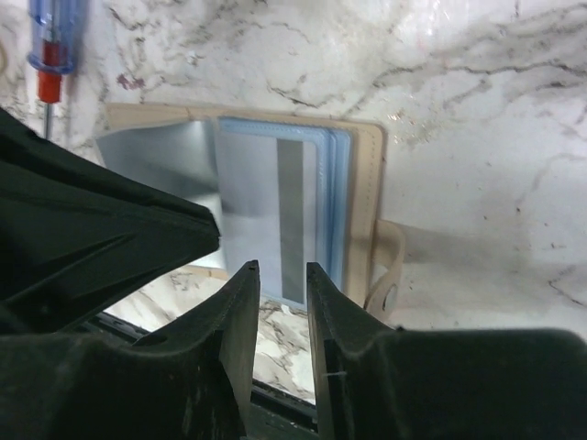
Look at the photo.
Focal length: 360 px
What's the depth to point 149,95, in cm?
Approx. 20.5cm.

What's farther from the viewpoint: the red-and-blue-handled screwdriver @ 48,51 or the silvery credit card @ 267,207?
The red-and-blue-handled screwdriver.

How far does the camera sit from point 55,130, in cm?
Approx. 27.7cm.

